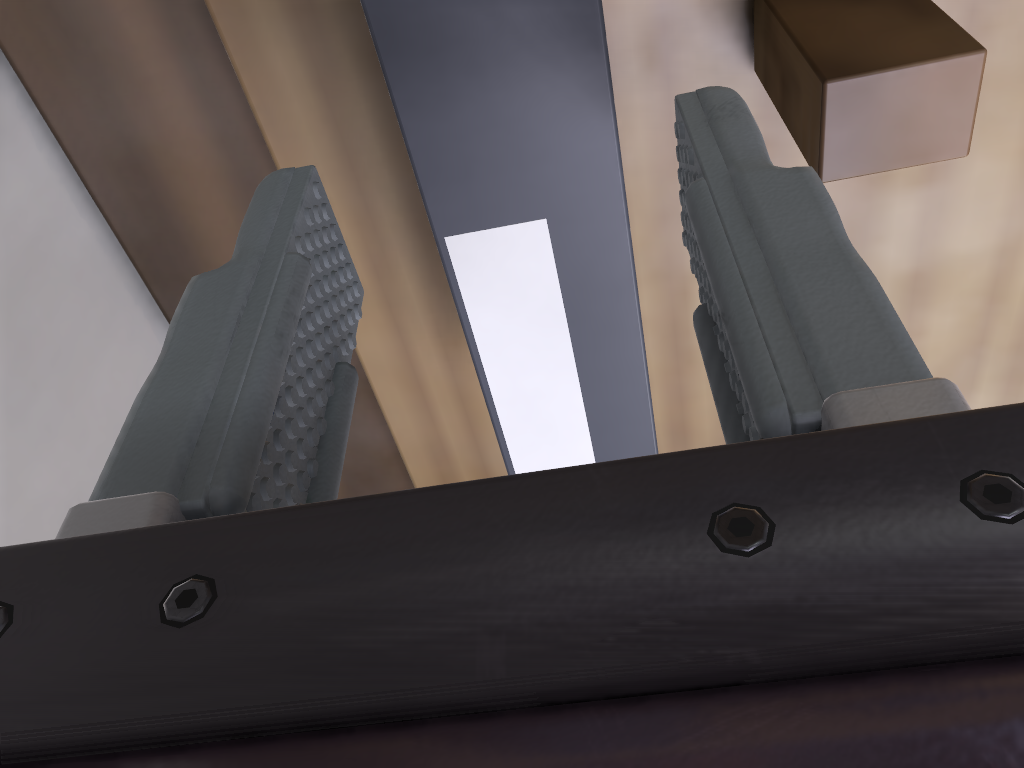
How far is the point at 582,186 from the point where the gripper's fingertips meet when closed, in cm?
3.6

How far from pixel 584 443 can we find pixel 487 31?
11.5 centimetres

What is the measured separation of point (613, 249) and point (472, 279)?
3.3 centimetres

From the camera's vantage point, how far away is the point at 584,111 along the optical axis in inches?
6.67

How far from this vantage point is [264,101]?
23.5 centimetres

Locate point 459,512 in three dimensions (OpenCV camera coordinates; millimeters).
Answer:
(-4, 10, 68)

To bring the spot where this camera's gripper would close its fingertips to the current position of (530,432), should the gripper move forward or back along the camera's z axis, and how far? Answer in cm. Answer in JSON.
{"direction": "forward", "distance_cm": 8.1}

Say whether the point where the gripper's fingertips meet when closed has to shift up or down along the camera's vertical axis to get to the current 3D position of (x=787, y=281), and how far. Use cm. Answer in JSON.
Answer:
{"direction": "down", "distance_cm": 2.1}

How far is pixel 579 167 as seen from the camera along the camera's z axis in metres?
0.178

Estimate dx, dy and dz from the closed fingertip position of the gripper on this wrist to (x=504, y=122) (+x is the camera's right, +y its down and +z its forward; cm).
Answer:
(0.0, -2.0, 2.0)

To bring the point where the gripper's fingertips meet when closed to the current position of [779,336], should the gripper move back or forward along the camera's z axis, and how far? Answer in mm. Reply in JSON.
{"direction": "back", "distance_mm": 59}

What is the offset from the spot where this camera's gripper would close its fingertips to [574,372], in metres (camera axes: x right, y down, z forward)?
(0.017, 0.030, 0.067)

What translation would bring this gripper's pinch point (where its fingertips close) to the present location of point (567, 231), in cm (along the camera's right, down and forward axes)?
(1.3, -0.1, 3.8)

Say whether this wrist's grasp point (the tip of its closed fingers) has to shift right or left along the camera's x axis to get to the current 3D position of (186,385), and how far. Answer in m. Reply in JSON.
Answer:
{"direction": "left", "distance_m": 0.039}

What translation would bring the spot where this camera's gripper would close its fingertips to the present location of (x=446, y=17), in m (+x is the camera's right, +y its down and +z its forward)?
(-0.011, -0.035, 0.006)

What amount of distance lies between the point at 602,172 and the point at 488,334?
0.165ft

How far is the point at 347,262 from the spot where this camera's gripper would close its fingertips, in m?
0.031

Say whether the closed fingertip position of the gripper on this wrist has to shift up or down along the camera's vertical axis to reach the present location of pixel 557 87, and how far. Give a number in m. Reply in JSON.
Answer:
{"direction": "up", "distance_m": 0.026}

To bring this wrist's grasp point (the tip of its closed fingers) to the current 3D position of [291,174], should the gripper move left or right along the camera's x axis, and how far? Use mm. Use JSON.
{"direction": "left", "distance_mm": 36}

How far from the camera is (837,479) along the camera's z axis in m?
0.063
